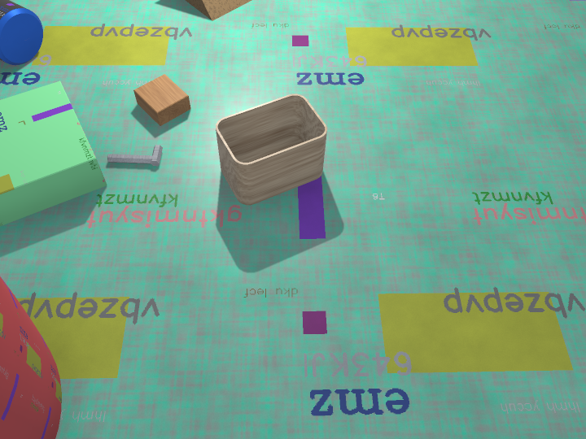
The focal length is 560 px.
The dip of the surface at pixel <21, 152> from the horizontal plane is 0 deg.
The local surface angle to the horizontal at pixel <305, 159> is 90 deg.
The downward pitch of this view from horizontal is 56 deg.
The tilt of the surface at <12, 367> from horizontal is 89 deg.
